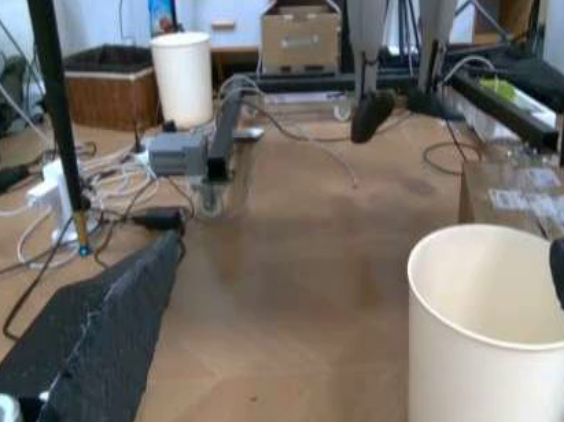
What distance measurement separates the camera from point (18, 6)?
7.178 feet

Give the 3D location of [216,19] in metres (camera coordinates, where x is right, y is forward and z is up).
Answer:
(-0.324, 2.309, 0.718)

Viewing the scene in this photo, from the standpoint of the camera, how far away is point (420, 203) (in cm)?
132.2

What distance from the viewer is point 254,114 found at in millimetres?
2068

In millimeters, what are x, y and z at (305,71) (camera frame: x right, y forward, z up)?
(116, 2151, 495)

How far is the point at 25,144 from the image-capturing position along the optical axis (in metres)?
1.94

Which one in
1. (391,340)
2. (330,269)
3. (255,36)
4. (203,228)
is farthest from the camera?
(255,36)

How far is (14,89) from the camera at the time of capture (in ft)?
6.95

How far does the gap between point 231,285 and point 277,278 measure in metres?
0.11

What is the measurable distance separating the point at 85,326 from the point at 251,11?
233.8 cm

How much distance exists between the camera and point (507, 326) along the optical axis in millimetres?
620

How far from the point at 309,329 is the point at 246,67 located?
5.772ft

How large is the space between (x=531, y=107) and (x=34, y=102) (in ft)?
7.36

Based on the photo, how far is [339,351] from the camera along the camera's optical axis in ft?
2.80

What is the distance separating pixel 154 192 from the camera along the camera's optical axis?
1472 mm

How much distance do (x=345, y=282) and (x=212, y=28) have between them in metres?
1.61

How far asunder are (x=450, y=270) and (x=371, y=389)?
9.46 inches

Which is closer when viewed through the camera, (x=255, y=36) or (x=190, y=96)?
(x=190, y=96)

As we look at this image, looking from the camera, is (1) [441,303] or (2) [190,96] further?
(2) [190,96]

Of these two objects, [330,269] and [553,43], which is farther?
[553,43]

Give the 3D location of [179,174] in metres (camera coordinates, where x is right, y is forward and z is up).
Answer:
(-0.350, 1.573, 0.092)

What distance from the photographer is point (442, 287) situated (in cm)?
63.0

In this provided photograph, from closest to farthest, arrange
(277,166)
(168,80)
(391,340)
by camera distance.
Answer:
(391,340) → (277,166) → (168,80)
